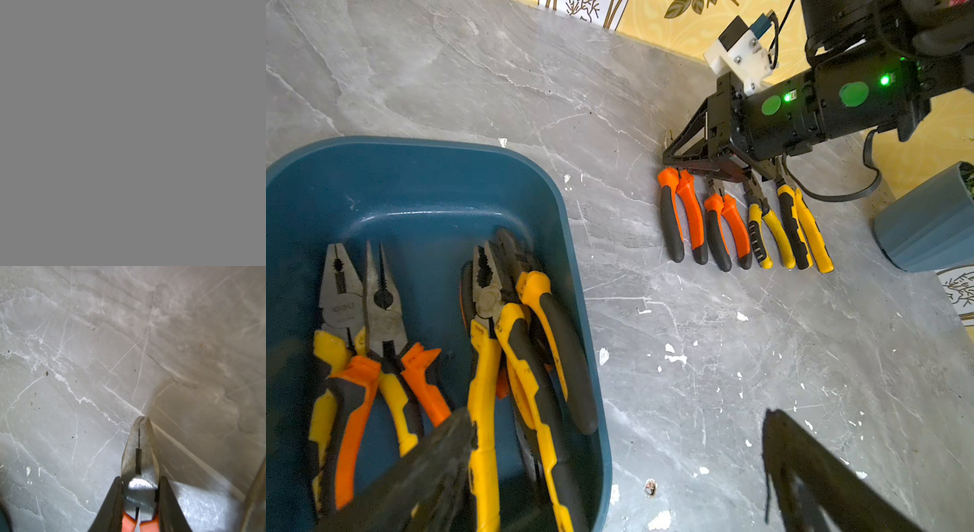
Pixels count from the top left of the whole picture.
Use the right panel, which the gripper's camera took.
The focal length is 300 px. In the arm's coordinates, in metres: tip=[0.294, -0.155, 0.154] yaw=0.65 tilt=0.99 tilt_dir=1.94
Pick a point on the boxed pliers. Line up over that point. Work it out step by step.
Boxed pliers: pixel (485, 322)
Spot straight below the gripper: (558, 421)
Error right in the image ≈ -0.046 m
Error up in the image ≈ 0.054 m
Image right, in the arm's axes = (cos(yaw), sin(yaw)) = (cos(0.65), sin(0.65)) = (0.796, 0.605)
Image up, in the arm's axes = (-sin(yaw), cos(yaw)) = (-0.605, 0.796)
Move = error right × image right + error up × image up = -0.046 × (0.796, 0.605) + 0.054 × (-0.605, 0.796) = (-0.069, 0.015) m
Goal = tip + move = (0.294, -0.155) + (-0.069, 0.015) = (0.225, -0.140) m
Distance to move = √((-0.069)² + 0.015²) = 0.071 m
Lined up already (within 0.02 m)? 0.071 ≥ 0.02, so no
